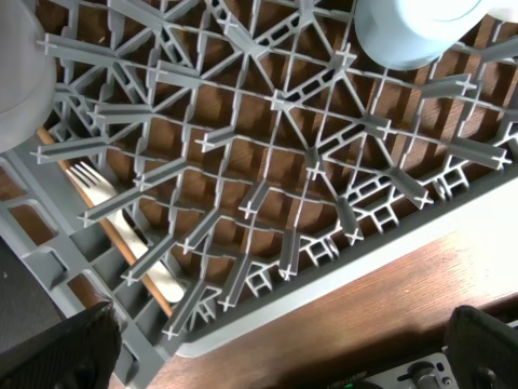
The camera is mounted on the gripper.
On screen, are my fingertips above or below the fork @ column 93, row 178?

Below.

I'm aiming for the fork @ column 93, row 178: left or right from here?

Left.

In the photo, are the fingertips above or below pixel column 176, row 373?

Above.

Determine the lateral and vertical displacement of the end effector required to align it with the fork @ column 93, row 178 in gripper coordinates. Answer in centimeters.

Left by 17.4 cm and down by 4.7 cm.

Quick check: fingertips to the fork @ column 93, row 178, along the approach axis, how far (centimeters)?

22.0 cm.

